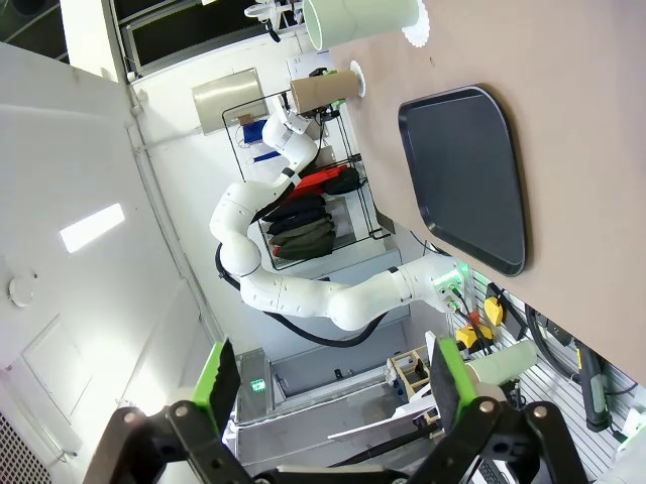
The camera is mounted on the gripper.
Of the spot at (238, 104) and the spot at (457, 39), the more distant from the viewpoint is the spot at (238, 104).
Of the spot at (238, 125) and the spot at (420, 18), the more distant from the viewpoint is the spot at (238, 125).
The spot at (174, 180) appears at a camera distance of 4.42 meters.
The camera's distance to the spot at (142, 19) comes out to 3.70 meters.
The range from the camera to the spot at (241, 73) is 4.04 meters.
